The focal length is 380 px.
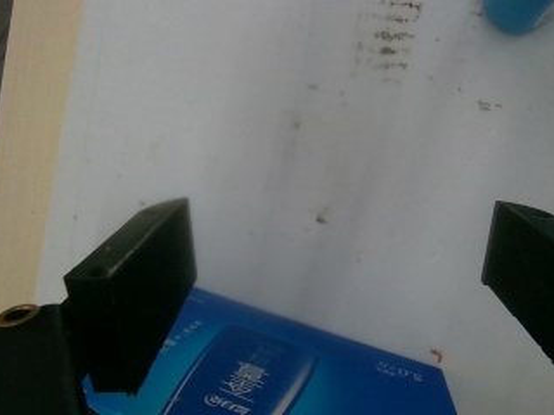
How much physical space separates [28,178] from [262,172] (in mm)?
243

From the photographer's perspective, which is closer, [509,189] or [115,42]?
[509,189]

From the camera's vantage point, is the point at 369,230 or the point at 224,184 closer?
the point at 369,230

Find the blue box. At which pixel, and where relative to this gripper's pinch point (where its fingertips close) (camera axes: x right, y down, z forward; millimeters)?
(272,367), offset (-19, 89, 113)

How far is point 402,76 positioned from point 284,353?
211mm

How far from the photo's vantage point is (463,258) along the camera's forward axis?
266mm

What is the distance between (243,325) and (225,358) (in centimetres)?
4.6

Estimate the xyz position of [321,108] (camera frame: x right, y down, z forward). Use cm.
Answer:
(3.4, -7.6, 28.6)

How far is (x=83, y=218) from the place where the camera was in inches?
13.62

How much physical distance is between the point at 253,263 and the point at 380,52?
0.189 meters

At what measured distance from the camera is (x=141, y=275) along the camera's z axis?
0.253 ft

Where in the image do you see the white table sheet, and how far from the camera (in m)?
(281, 130), 0.295 m

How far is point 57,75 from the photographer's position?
0.360 meters

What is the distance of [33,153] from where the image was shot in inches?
14.80

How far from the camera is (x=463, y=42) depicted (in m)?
0.258

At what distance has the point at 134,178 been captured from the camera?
1.085ft

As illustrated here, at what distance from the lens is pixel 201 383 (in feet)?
0.651

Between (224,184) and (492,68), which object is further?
(224,184)

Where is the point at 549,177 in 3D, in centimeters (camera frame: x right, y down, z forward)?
(19.0, -2.1, 24.8)
